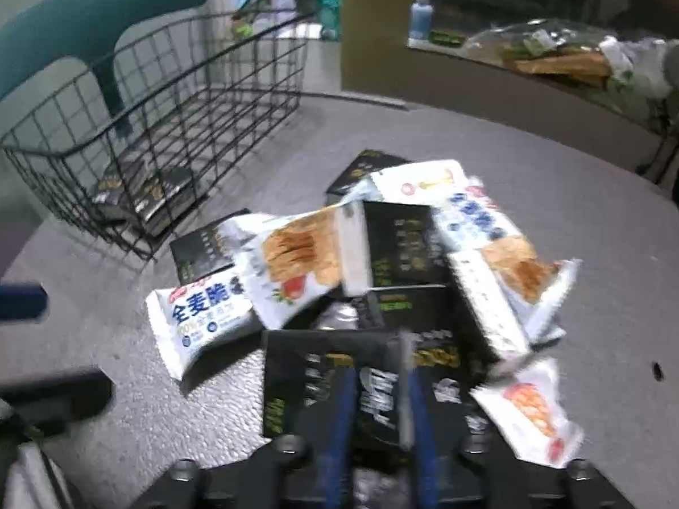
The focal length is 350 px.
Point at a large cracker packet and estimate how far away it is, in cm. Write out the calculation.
Location: (287, 259)
Edges: (280, 217), (290, 318)
Apparent size = √((290 - 280)² + (318 - 217)²) = 101 px
Physical size ≈ 4.9 cm
Distance from the camera = focal length · physical size / apparent size = 350 · 4.9 / 101 = 17.0 cm
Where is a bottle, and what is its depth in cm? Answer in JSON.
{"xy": [423, 10], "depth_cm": 70.2}
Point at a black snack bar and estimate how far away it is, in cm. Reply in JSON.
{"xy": [369, 161], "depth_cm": 25.5}
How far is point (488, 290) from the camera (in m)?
0.161
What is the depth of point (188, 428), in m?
0.156
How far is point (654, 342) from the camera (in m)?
0.199
